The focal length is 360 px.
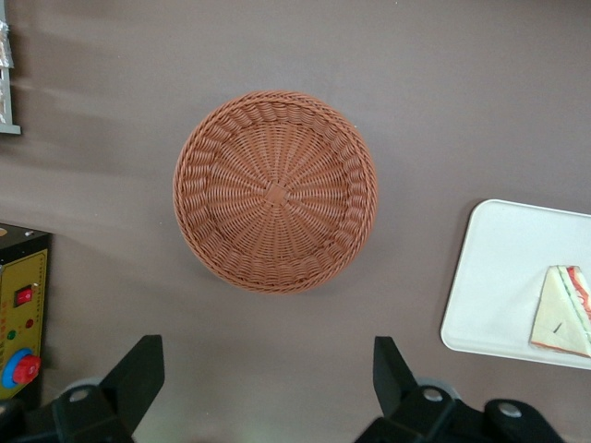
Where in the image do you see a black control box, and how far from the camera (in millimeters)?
(20, 314), 534 millimeters

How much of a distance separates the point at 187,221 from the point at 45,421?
1.439 feet

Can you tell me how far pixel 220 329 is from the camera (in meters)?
0.617

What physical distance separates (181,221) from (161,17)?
297mm

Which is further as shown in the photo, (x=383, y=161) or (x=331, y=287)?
(x=331, y=287)

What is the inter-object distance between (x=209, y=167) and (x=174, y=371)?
368 mm

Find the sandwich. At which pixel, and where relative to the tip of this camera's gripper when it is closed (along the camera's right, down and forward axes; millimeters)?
[562, 310], offset (436, 83, 407)

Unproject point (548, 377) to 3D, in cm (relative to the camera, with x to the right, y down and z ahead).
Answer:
(45.1, 27.2, 64.0)

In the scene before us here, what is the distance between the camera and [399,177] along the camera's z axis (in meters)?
0.566

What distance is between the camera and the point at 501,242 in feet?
1.923

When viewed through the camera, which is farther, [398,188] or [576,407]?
[576,407]

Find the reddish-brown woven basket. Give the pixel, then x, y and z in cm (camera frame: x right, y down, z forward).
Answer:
[276, 190], at (-3.3, -5.5, 55.3)

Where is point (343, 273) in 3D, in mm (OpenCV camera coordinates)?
(75, 79, 597)

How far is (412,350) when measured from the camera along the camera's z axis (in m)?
0.627

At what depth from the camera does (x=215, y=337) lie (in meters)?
0.620

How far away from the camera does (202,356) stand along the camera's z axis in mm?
627

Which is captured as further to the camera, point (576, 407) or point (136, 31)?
point (576, 407)

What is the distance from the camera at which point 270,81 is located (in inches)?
21.07

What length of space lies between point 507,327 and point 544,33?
0.468 m

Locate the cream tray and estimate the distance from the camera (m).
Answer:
(499, 277), 0.598 m

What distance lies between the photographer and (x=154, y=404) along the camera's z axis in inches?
25.41
